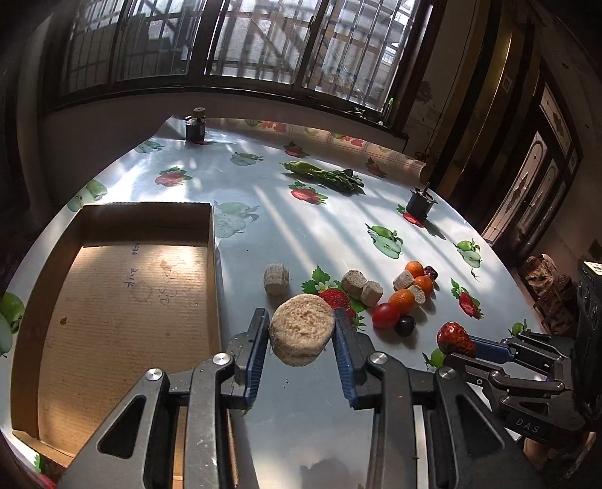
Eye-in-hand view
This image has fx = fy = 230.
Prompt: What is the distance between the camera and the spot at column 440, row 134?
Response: 1.235 m

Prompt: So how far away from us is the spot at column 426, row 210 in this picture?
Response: 0.498 m

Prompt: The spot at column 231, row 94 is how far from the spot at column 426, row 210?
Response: 1.136 m

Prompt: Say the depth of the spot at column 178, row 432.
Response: 0.116 m

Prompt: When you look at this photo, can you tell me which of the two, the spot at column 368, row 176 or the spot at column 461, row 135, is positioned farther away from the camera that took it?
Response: the spot at column 461, row 135

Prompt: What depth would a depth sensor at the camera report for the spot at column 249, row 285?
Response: 0.248 m

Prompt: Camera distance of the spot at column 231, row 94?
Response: 1.003 m

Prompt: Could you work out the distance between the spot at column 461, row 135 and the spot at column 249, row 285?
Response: 1.580 m

